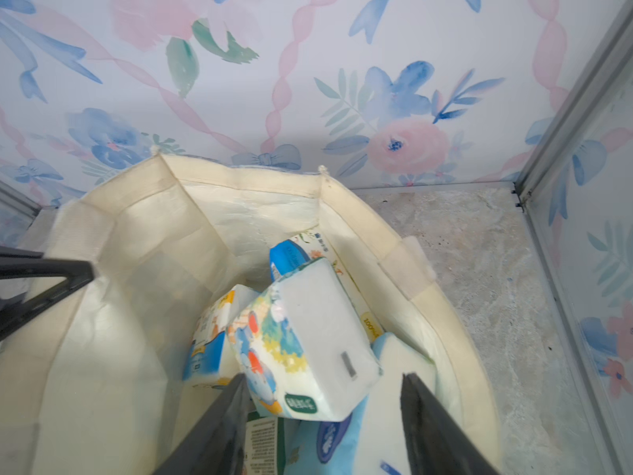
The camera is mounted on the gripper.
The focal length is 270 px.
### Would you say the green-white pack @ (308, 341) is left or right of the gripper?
Left.

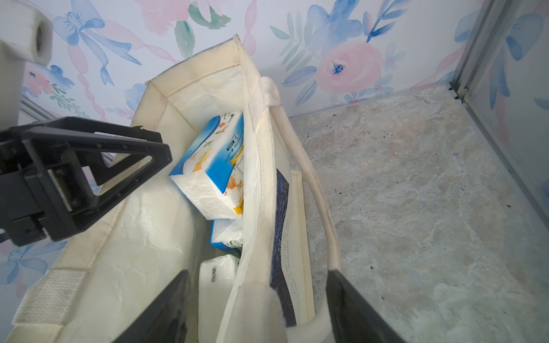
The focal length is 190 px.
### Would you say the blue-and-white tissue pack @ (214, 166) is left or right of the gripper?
Left.

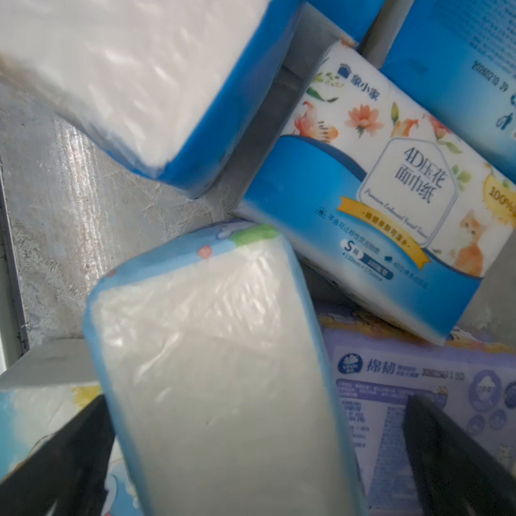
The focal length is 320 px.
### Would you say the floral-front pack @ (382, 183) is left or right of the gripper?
Right.

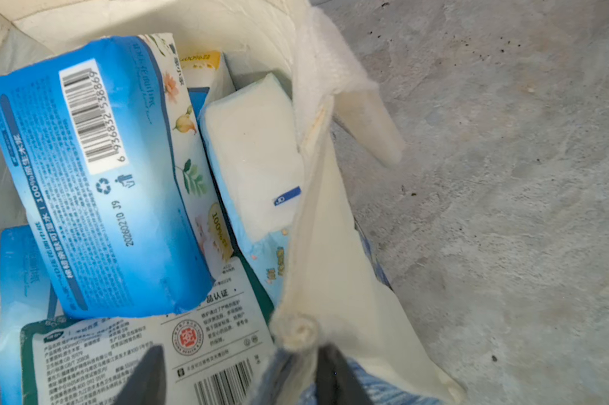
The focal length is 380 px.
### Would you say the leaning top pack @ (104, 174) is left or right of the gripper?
Left.

